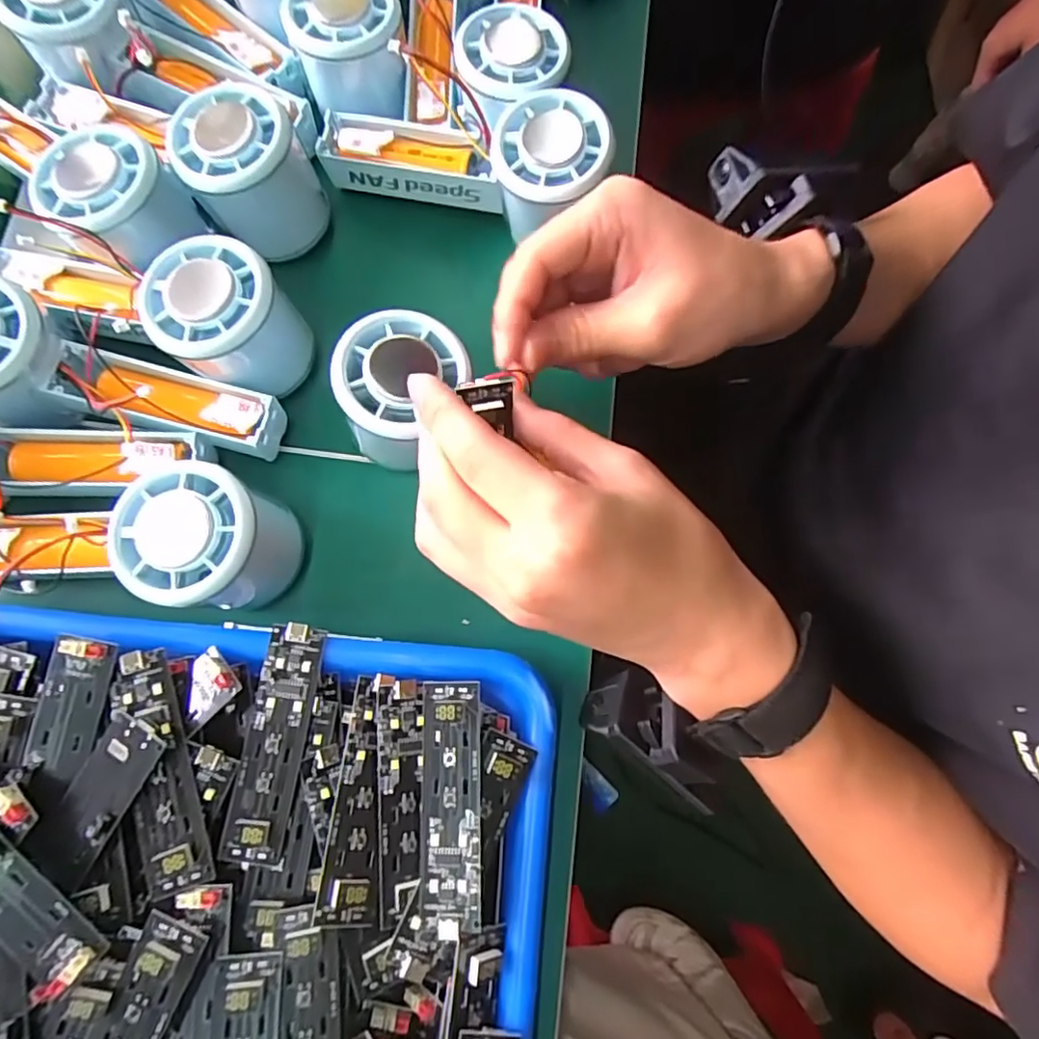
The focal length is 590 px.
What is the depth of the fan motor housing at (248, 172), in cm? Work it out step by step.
Edges: (206, 88), (292, 261)
Real size ≈ 9.7 cm
Size in the image = sqrt((292 - 206)^2 + (261 - 88)^2) = 193 px
Depth = focal length * real size / size in the image = 590 * 9.7 / 193 = 29.7 cm
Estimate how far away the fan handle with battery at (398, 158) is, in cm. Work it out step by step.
Edges: (316, 150), (495, 179)
Real size ≈ 9.6 cm
Size in the image = sqrt((495 - 316)^2 + (179 - 150)^2) = 181 px
Depth = focal length * real size / size in the image = 590 * 9.6 / 181 = 31.3 cm
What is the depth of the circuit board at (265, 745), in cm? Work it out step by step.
Edges: (301, 623), (247, 865)
Real size ≈ 10.1 cm
Size in the image = sqrt((301 - 247)^2 + (865 - 623)^2) = 248 px
Depth = focal length * real size / size in the image = 590 * 10.1 / 248 = 24.0 cm
